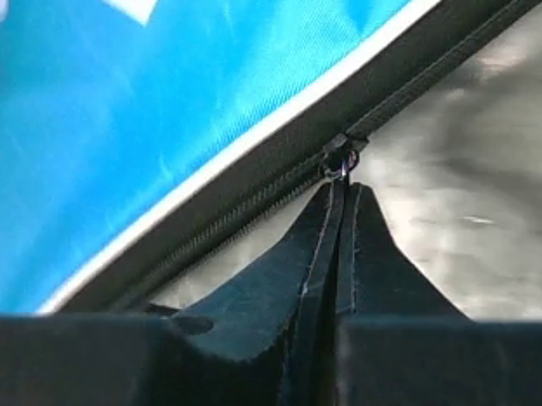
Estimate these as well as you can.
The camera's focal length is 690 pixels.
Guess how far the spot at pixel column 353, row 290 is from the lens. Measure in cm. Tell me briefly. Around 9cm.
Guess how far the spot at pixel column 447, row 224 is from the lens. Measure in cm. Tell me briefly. Around 17cm.
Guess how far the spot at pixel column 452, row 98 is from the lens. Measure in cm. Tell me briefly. Around 15cm.
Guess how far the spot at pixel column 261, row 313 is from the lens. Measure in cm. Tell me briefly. Around 8cm.
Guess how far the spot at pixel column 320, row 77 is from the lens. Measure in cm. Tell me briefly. Around 14cm.
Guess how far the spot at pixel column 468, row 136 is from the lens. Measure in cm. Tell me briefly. Around 15cm.
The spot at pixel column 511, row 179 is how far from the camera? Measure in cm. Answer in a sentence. I'd say 15cm.
